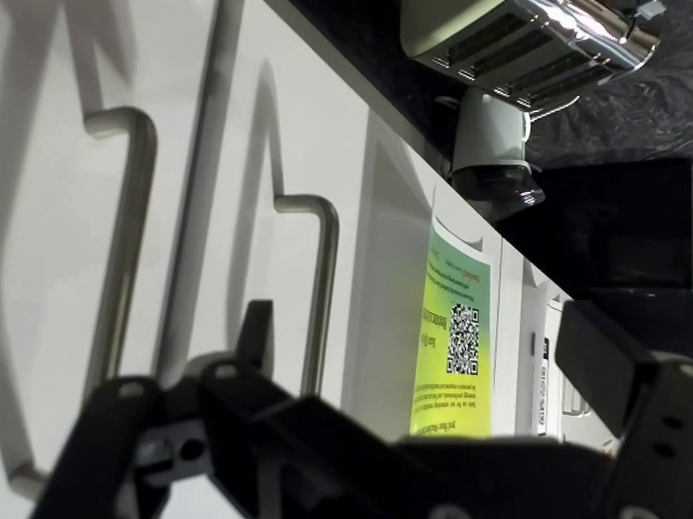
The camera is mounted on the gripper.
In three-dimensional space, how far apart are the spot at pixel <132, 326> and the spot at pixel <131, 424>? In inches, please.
Roughly 3.3 in in a straight line.

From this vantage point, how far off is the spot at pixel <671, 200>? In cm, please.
That's 139.7 cm.

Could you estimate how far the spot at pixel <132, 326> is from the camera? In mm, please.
Looks like 173 mm.

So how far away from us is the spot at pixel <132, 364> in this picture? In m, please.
Estimated at 0.173 m.

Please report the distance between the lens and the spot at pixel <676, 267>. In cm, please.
Approximately 136.7 cm.

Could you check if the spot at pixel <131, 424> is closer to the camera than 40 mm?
No

